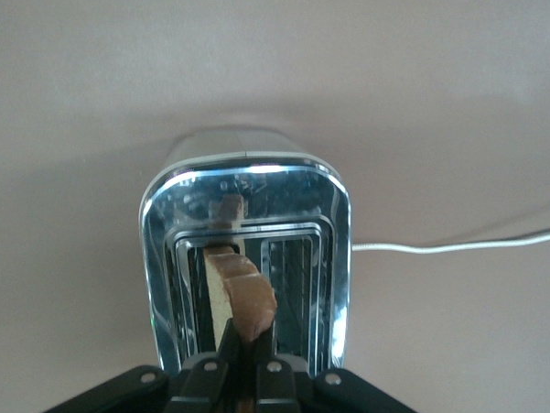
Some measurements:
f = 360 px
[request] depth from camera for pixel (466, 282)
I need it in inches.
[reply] It's about 20.6 in away.
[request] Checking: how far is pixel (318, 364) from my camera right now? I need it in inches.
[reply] Maybe 11.7 in.
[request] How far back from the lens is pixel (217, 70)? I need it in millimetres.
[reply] Approximately 380 mm.
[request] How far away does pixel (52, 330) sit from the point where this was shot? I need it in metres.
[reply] Roughly 0.439 m from the viewpoint.
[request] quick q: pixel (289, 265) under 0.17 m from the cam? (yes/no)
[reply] no
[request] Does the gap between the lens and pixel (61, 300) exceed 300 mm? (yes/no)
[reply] yes
